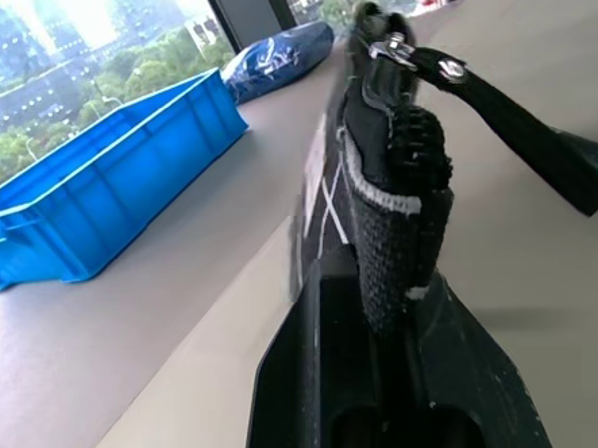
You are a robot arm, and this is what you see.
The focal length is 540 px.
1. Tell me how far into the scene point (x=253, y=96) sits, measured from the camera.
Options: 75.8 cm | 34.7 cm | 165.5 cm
75.8 cm
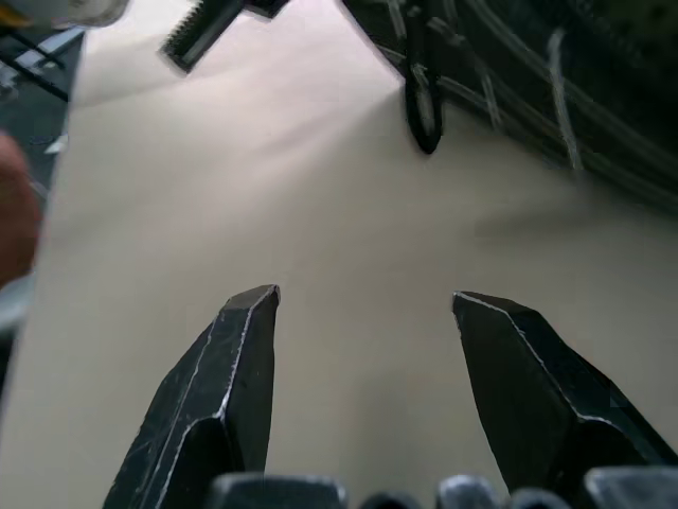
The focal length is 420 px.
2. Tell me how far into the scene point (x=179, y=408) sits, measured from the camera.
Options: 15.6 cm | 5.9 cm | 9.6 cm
5.9 cm
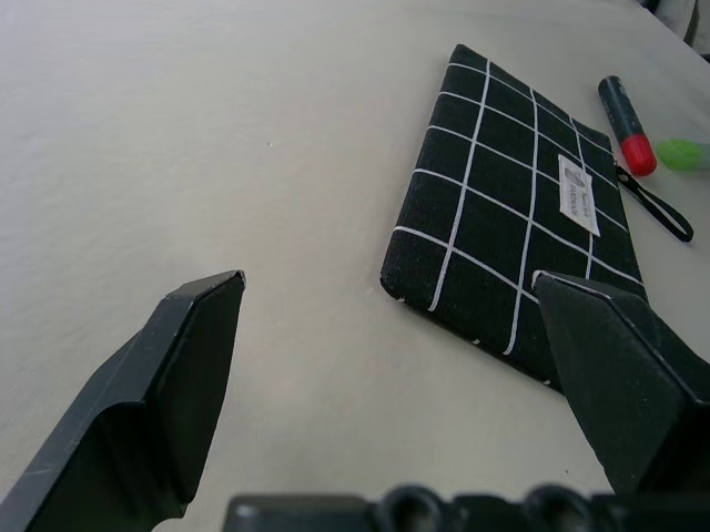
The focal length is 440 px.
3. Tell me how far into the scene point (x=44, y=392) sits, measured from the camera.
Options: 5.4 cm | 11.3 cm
11.3 cm
